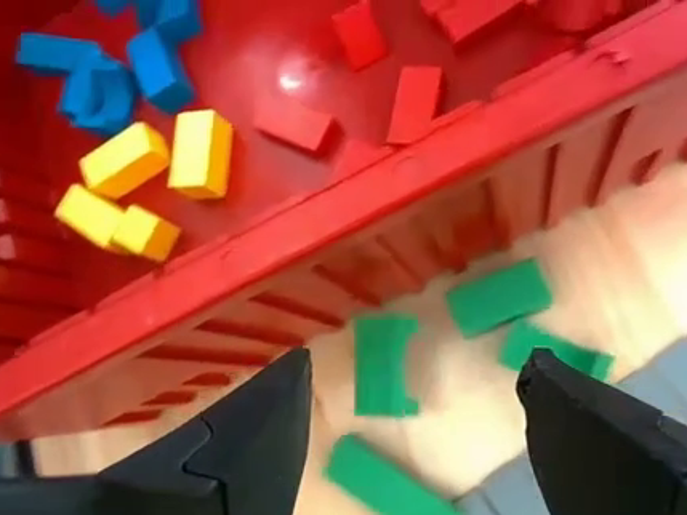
> How far the fingers are from the shorter red block near [420, 82]? In cm, please.
30.9 cm
> What depth would a depth sensor at the camera report for the green block near [413, 509]? In cm, please.
32.3 cm
